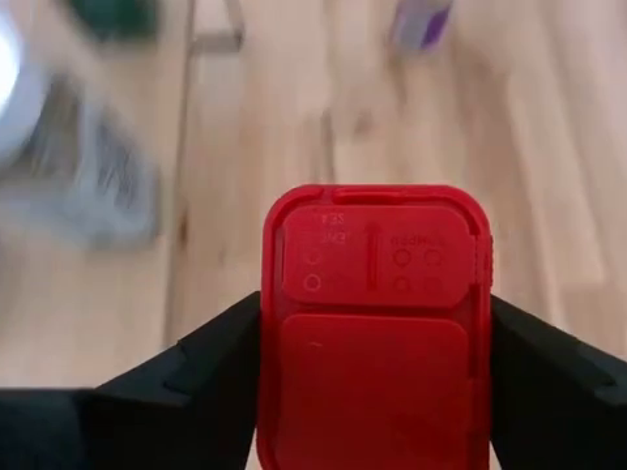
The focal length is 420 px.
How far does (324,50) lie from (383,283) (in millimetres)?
389

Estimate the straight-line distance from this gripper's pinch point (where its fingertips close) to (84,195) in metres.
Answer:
0.111

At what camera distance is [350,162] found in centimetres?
38.4

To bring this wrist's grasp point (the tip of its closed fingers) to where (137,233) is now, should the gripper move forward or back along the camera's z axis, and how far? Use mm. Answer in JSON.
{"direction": "forward", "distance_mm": 91}

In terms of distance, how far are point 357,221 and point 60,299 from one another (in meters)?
0.181

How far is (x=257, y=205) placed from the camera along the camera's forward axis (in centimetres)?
37.4

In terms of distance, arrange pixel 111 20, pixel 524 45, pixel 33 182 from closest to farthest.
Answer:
1. pixel 33 182
2. pixel 111 20
3. pixel 524 45

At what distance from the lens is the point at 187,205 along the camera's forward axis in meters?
0.376

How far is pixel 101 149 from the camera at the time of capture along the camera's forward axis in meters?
0.158

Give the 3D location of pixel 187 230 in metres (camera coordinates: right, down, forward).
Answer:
(-0.109, -0.004, 0.369)

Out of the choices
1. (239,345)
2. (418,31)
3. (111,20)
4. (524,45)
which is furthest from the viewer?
(524,45)

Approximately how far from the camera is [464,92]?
1.324ft

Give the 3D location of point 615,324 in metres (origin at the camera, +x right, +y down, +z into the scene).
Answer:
(0.249, 0.074, 0.337)

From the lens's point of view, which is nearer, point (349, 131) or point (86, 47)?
point (86, 47)

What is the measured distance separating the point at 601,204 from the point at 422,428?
0.377 metres

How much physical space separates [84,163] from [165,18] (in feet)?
0.488

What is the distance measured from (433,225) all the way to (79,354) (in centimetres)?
18.5

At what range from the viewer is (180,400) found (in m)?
0.057

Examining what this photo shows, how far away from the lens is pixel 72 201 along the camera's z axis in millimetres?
156

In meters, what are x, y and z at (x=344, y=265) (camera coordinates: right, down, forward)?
(0.006, 0.006, 0.085)

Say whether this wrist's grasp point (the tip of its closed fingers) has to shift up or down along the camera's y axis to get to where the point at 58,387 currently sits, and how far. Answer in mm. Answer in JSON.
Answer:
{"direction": "down", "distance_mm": 52}

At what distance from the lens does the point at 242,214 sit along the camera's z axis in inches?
14.65

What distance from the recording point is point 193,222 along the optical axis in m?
0.371

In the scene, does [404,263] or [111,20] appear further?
[111,20]

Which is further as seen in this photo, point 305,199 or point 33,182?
point 33,182

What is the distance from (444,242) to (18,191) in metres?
0.139

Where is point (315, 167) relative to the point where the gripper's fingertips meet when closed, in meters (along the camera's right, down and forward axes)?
(-0.011, -0.081, 0.275)
